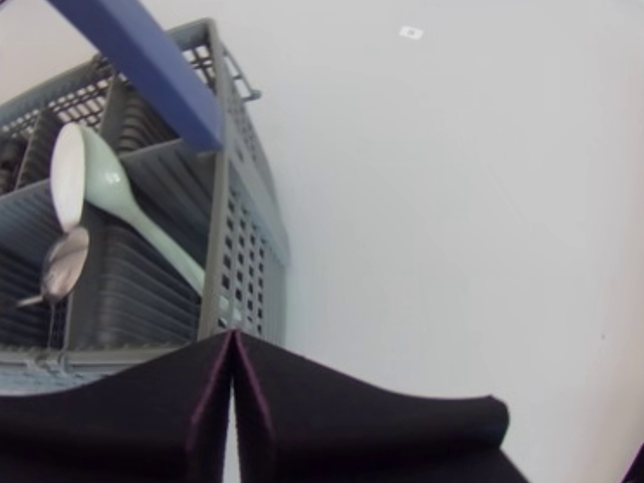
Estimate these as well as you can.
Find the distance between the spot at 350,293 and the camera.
~22.3 centimeters
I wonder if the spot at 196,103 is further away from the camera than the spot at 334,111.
no
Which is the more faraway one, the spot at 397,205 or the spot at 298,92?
the spot at 298,92
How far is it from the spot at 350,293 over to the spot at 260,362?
~15.2 centimeters
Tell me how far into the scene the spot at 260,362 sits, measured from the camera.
~7.4 centimeters
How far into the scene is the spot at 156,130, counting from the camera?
~19.6 centimeters
